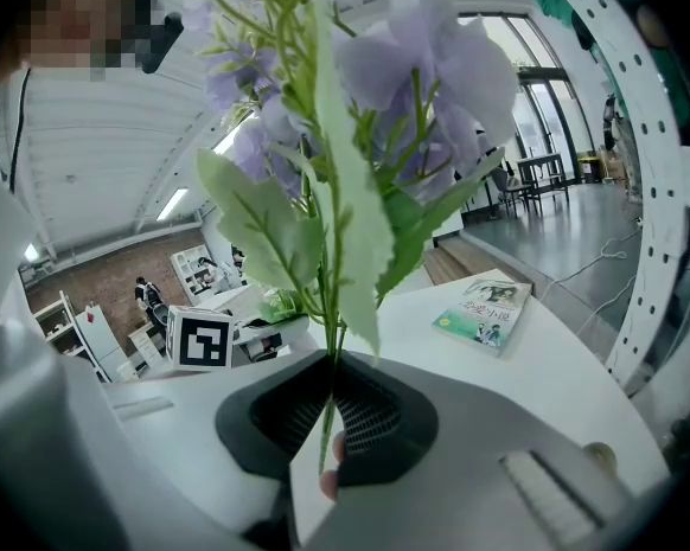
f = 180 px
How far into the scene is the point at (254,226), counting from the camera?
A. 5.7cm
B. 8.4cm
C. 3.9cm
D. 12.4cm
B
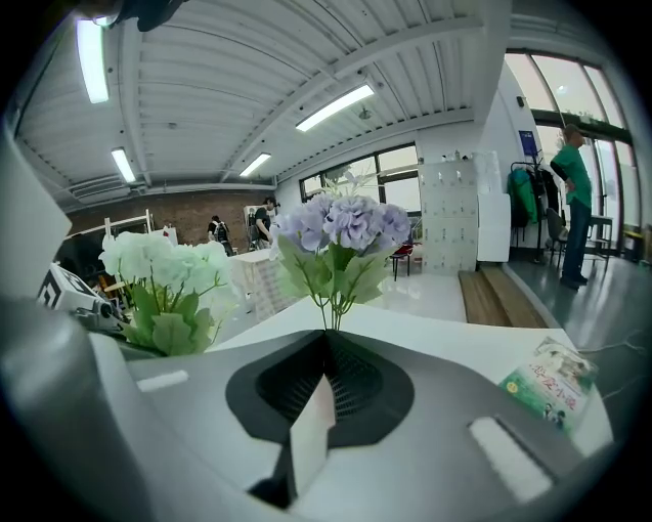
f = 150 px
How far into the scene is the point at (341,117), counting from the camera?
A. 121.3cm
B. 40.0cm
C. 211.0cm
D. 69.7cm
C
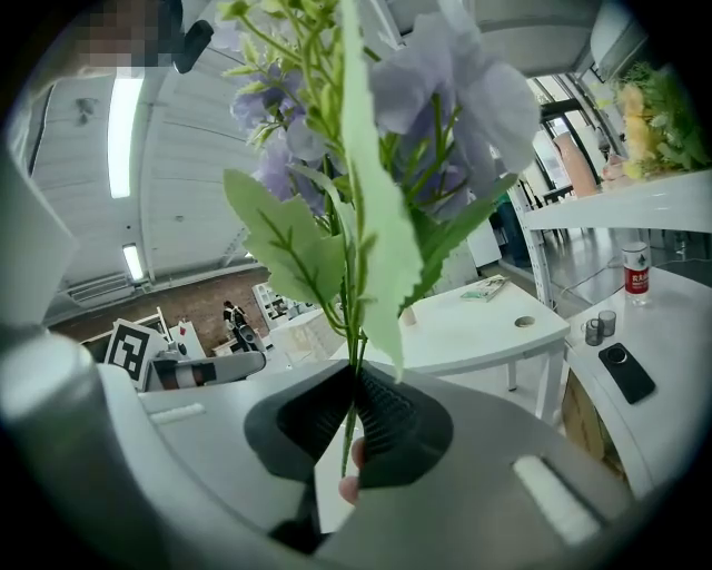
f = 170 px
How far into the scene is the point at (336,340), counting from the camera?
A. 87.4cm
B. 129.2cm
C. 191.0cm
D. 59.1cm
C
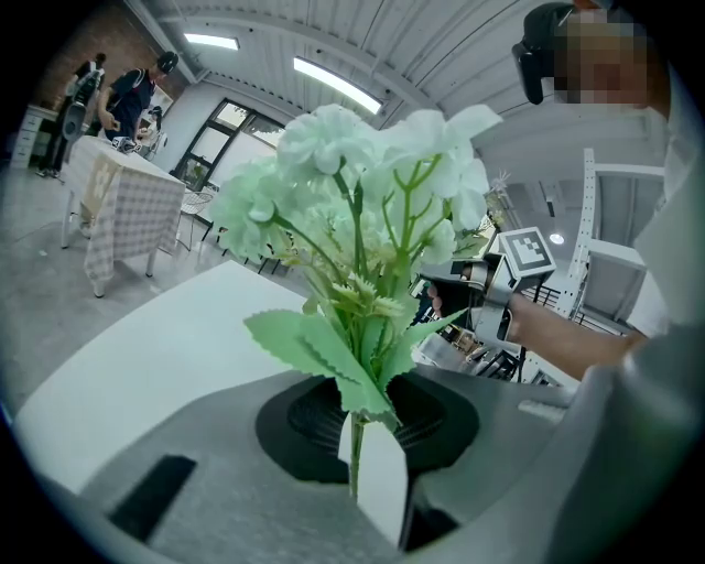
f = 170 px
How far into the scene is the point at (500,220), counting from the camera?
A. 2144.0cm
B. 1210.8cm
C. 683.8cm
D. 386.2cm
D
